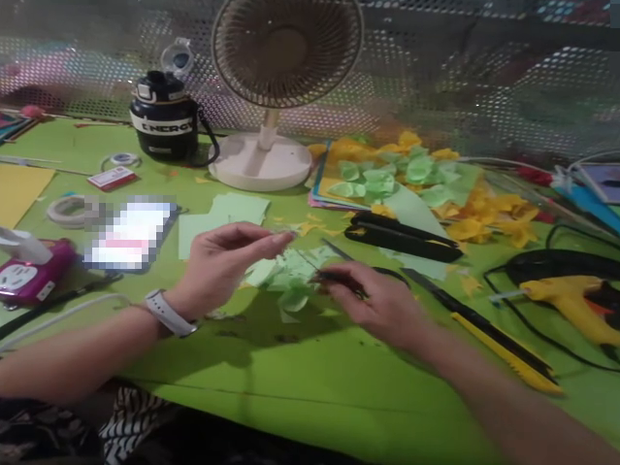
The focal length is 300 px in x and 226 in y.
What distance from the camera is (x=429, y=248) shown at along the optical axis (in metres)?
0.473

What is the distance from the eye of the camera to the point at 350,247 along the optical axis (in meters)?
0.461

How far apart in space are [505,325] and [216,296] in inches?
14.04

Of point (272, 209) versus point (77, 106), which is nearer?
point (272, 209)

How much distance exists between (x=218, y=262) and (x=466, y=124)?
0.766 meters

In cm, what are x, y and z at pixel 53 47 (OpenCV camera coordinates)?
(-71.5, -69.8, 71.1)

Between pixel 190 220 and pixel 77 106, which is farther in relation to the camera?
pixel 77 106

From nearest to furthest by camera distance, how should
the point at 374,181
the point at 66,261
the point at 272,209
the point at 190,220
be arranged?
1. the point at 66,261
2. the point at 190,220
3. the point at 272,209
4. the point at 374,181

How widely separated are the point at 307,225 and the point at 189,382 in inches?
12.14

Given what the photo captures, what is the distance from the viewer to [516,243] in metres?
0.550

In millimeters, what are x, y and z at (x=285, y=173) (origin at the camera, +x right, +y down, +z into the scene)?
(-44, -133, 520)

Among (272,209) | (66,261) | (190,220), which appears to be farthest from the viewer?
(272,209)

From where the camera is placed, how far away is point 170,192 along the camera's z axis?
1.523 ft

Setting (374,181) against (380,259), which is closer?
(380,259)

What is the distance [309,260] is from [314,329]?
119 millimetres

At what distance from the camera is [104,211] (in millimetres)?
401

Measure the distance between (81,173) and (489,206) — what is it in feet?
2.277

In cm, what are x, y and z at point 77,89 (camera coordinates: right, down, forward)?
(-56.0, -46.6, 62.8)

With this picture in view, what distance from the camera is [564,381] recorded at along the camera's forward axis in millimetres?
385

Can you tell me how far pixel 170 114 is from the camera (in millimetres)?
460

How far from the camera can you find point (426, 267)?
0.464m

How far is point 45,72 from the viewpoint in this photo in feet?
2.103

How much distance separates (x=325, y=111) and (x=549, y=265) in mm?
530
